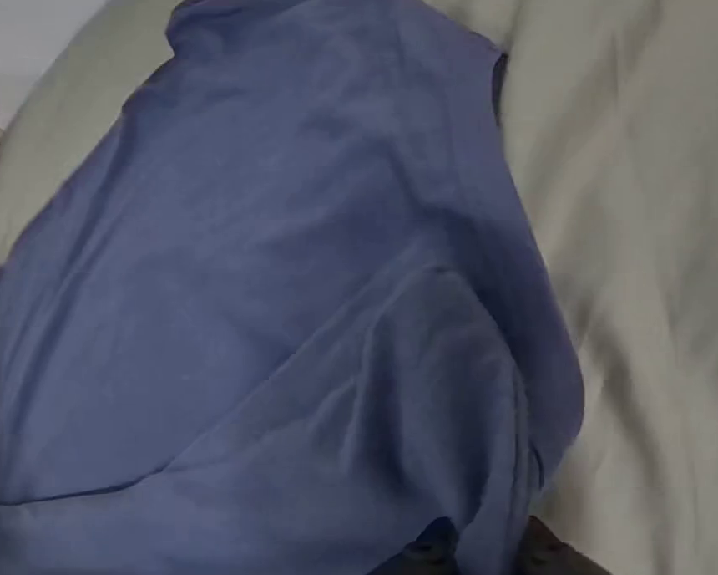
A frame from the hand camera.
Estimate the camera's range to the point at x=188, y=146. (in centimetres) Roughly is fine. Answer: 28
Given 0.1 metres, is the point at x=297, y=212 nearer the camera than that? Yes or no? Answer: no
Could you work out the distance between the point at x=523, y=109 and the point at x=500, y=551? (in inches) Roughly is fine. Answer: 7
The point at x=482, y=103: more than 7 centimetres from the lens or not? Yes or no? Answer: yes
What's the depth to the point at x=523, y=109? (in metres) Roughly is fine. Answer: 0.18
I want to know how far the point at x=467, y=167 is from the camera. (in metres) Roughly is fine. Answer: 0.18
